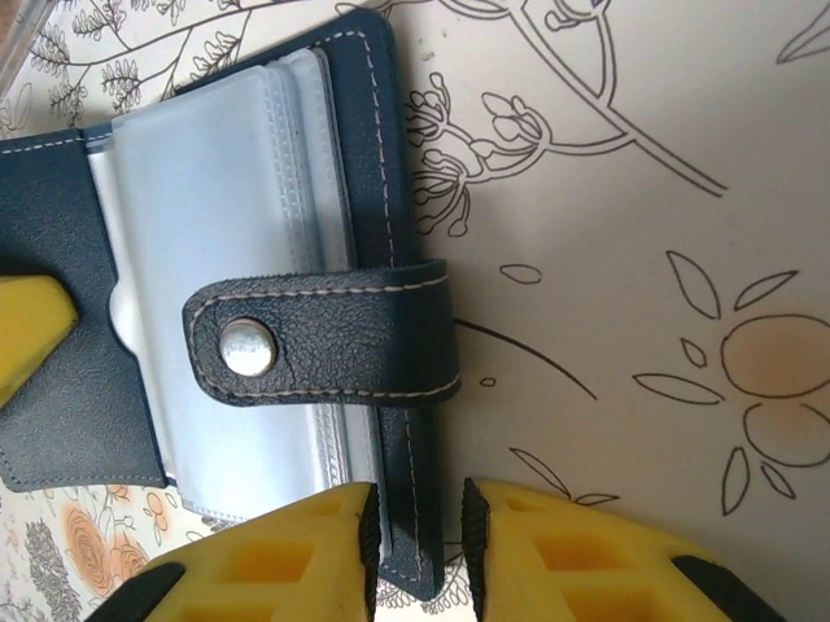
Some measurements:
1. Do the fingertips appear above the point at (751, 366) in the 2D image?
no
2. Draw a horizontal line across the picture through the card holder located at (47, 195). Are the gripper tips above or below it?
below
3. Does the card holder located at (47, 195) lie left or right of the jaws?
left
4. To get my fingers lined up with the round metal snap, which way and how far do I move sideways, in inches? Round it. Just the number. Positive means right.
-1
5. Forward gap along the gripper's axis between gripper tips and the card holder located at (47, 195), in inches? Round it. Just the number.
3
